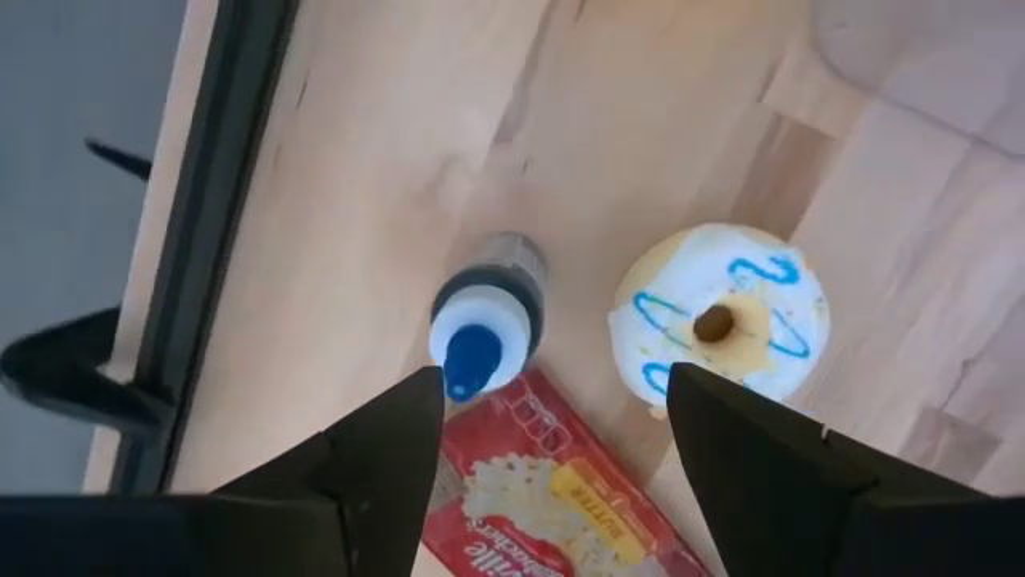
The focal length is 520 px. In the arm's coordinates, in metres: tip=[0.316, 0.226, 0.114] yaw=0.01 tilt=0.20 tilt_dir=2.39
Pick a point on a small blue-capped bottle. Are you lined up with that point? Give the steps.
Small blue-capped bottle: pixel (481, 329)
Where the gripper would land: (581, 278)
Offset right in the image ≈ -0.023 m
Offset up in the image ≈ 0.004 m
Image right, in the arm's axes = (cos(yaw), sin(yaw)) = (cos(0.01), sin(0.01)) = (1.000, 0.010)
Image up, in the arm's axes = (-sin(yaw), cos(yaw)) = (-0.010, 1.000)
Move = offset right · image right + offset up · image up = -0.023 · (1.000, 0.010) + 0.004 · (-0.010, 1.000) = (-0.023, 0.004) m
Target = tip + move = (0.316, 0.226) + (-0.023, 0.004) = (0.293, 0.230) m
Distance to move = √((-0.023)² + 0.004²) = 0.023 m
Lined up (within 0.02 m)? 0.023 ≥ 0.02, so no
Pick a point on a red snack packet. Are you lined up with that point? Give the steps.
Red snack packet: pixel (561, 505)
Where the gripper would land: (581, 278)
Offset right in the image ≈ -0.006 m
Offset up in the image ≈ -0.107 m
Image right, in the arm's axes = (cos(yaw), sin(yaw)) = (cos(0.01), sin(0.01)) = (1.000, 0.010)
Image up, in the arm's axes = (-sin(yaw), cos(yaw)) = (-0.010, 1.000)
Move = offset right · image right + offset up · image up = -0.006 · (1.000, 0.010) + (-0.107) · (-0.010, 1.000) = (-0.005, -0.107) m
Target = tip + move = (0.316, 0.226) + (-0.005, -0.107) = (0.311, 0.119) m
Distance to move = √((-0.005)² + (-0.107)²) = 0.107 m
Lined up (within 0.02 m)? 0.107 ≥ 0.02, so no
